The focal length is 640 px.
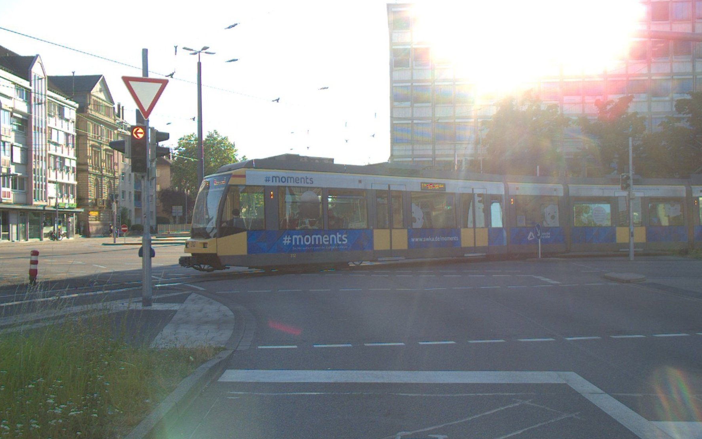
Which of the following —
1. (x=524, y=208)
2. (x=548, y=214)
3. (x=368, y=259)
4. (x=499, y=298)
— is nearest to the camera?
(x=499, y=298)

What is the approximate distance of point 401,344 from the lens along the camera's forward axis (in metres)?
8.34

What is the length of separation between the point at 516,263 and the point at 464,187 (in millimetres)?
3362

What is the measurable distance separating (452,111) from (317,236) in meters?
37.8

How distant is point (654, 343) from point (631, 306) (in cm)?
383

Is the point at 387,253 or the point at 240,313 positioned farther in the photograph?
the point at 387,253

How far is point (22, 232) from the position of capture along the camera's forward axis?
68.4 m

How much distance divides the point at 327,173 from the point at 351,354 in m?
13.0

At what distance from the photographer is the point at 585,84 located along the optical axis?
177 ft

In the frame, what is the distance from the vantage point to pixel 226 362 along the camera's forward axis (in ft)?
22.9

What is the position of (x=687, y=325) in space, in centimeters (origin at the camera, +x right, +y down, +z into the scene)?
(514, 153, 976)

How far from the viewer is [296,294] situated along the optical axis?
45.2ft

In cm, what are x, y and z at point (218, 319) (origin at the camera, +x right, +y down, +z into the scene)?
(-211, 151, 1025)

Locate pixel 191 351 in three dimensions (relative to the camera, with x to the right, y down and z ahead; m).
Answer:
(-1.69, 1.33, 6.78)

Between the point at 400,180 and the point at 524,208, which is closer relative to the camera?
the point at 400,180

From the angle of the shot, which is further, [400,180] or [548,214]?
[548,214]

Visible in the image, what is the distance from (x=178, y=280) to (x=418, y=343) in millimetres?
10701

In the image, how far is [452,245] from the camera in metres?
23.5

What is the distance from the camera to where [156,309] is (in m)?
11.3

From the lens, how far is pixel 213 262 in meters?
17.9

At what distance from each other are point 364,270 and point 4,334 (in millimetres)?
15265

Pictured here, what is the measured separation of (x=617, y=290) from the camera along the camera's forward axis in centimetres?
1438

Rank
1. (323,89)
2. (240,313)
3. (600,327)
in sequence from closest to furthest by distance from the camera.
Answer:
(600,327), (240,313), (323,89)
